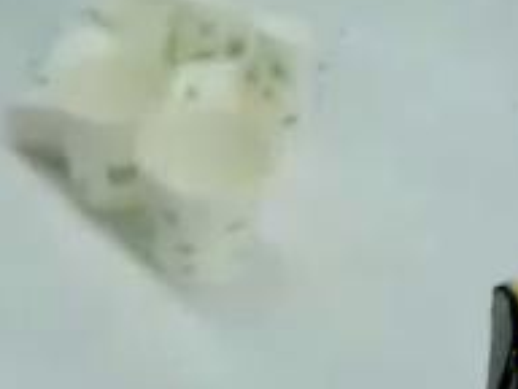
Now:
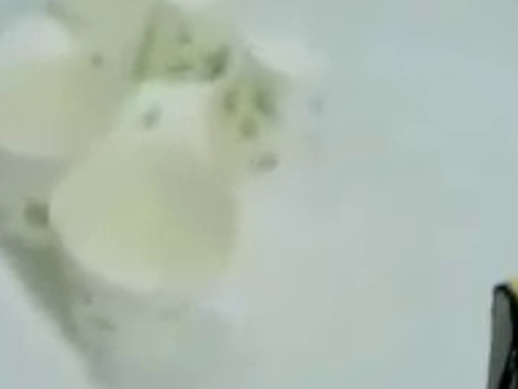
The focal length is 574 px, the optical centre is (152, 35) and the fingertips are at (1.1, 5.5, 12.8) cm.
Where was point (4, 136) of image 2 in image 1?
[87, 111]
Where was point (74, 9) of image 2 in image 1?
[111, 17]
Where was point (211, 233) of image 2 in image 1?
[260, 166]
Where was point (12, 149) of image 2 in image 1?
[95, 120]
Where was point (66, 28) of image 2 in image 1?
[106, 32]
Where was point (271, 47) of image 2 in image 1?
[279, 26]
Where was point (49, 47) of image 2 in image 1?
[98, 47]
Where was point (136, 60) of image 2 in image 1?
[168, 52]
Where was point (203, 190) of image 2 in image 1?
[249, 134]
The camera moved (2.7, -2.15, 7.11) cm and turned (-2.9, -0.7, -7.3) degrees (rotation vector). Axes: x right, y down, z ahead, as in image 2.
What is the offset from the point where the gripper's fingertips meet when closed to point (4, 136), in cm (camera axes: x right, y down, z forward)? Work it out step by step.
In image 1: (87, 111)
Lens distortion: small
Corrected for the turn = (87, 111) rotated by (2.9, 0.7, 7.3) degrees = (87, 73)
Parallax in x = 87 - 4 = 83 px
Pixels from centre = 87 - 152 = -65 px
Depth = (focal length * move right - pixels from centre * move ahead) / parallax = (574 * 2.7 - (-65) * 7.11) / 83 = (1549.8 - (-462.15)) / 83 = 2011.95 / 83 = 24.2 cm
Right of the camera ≈ -6.5 cm
Down from the camera ≈ 4.4 cm
Offset = (right, down, depth) - fingertips = (-6.5, 4.4, 24.2) - (1.1, 5.5, 12.8) = (-7.6, -1.1, 11.4) cm
Between the fingers? no
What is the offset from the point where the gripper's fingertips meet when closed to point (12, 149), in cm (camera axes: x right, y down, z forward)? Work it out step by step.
In image 1: (95, 120)
Lens distortion: small
Corrected for the turn = (95, 120) rotated by (2.9, 0.7, 7.3) degrees = (94, 83)
Parallax in x = 94 - 12 = 82 px
Pixels from centre = 94 - 152 = -58 px
Depth = (focal length * move right - pixels from centre * move ahead) / parallax = (574 * 2.7 - (-58) * 7.11) / 82 = (1549.8 - (-412.38)) / 82 = 1962.18 / 82 = 23.9 cm
Right of the camera ≈ -6.0 cm
Down from the camera ≈ 4.9 cm
Offset = (right, down, depth) - fingertips = (-6.0, 4.9, 23.9) - (1.1, 5.5, 12.8) = (-7.1, -0.6, 11.1) cm
Between the fingers? no
